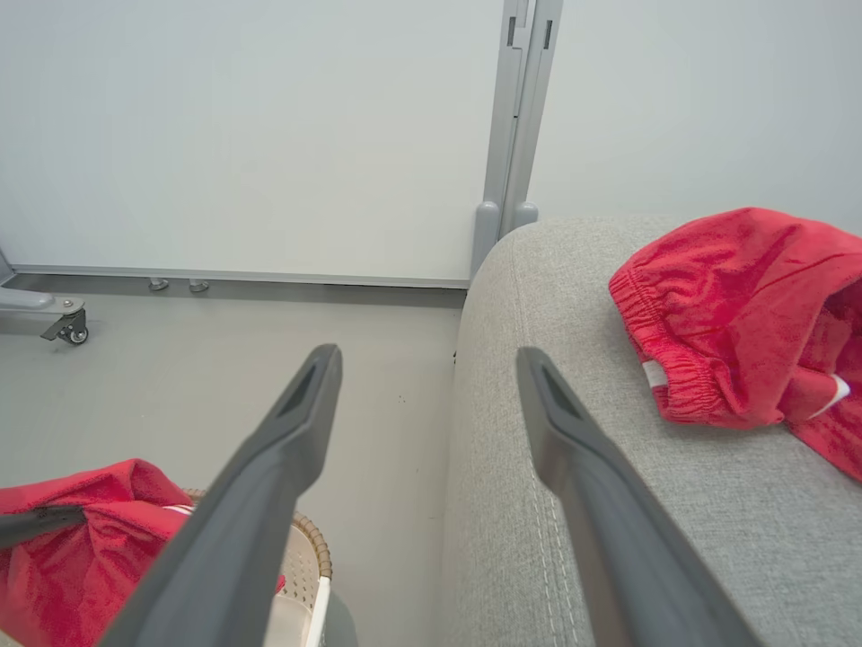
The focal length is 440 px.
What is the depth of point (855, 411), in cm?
19.4
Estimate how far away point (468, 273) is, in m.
0.85
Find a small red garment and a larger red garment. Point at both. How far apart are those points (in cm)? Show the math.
Small red garment: at (794, 329), depth ≈ 17.3 cm
Larger red garment: at (59, 580), depth ≈ 26.5 cm
Offset in the image plane ≈ 40.7 cm
Depth offset = 26.5 - 17.3 = 9.2 cm
Straight-line distance = sqrt(offset in the image plane^2 + depth offset^2) = sqrt(40.7^2 + 9.2^2) = 41.7 cm
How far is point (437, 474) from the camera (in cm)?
60.3
